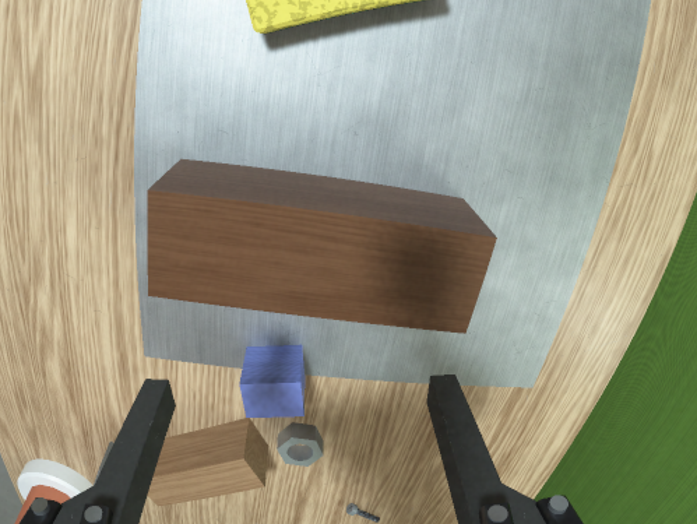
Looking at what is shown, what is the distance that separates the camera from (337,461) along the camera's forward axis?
382 millimetres

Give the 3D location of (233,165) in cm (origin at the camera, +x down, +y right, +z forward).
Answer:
(-5.6, -6.6, 26.7)

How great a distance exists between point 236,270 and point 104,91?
0.137 meters

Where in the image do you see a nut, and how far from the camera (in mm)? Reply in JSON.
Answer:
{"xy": [299, 452], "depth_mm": 364}

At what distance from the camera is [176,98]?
24.9 cm

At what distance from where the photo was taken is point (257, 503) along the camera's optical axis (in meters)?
0.405

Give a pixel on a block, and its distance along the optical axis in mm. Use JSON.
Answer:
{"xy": [314, 246], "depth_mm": 227}

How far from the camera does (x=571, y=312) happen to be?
1.084 feet

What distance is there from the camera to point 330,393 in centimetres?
34.7

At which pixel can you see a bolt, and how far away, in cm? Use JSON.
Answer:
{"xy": [359, 512], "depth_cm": 40.7}

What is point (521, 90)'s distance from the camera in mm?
259

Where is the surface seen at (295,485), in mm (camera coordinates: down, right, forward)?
(199, -47, 394)

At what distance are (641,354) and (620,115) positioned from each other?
1.585 ft

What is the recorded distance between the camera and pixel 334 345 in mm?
328

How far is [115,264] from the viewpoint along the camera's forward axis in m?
0.291
